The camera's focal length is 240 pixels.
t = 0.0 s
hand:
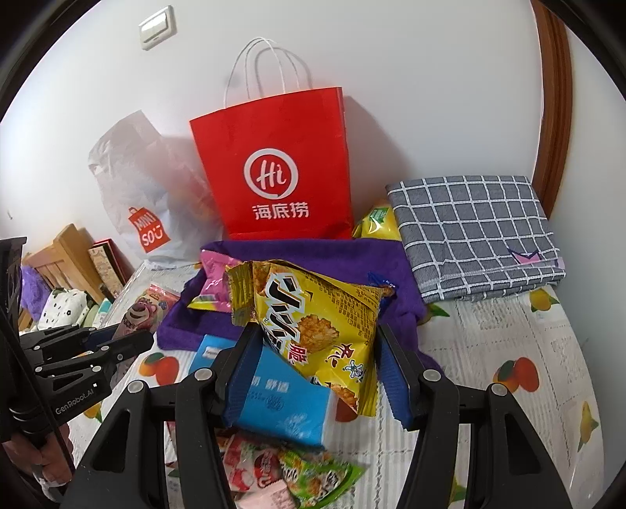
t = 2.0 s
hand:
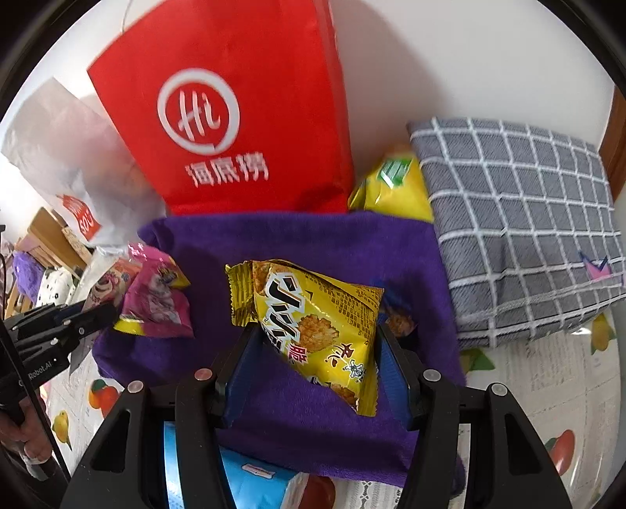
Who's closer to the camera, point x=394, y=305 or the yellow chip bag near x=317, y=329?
That's the yellow chip bag near x=317, y=329.
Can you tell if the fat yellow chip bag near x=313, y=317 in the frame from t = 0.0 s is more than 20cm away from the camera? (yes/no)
no
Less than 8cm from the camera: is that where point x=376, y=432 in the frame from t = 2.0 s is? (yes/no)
no
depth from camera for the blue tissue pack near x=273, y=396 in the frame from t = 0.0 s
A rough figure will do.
Looks like 19cm.
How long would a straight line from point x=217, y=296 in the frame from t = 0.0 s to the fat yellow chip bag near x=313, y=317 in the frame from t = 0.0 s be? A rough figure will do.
Somewhere around 26cm.
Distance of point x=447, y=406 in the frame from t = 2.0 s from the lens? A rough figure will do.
6cm, roughly.
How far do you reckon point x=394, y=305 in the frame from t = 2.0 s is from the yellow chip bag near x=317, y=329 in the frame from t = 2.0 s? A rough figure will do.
The distance is about 10cm.
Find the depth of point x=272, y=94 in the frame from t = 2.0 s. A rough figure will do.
Point x=272, y=94 in the frame from t = 2.0 s sits about 14cm away.
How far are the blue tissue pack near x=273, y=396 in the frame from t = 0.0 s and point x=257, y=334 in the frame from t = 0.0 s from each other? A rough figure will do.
~12cm
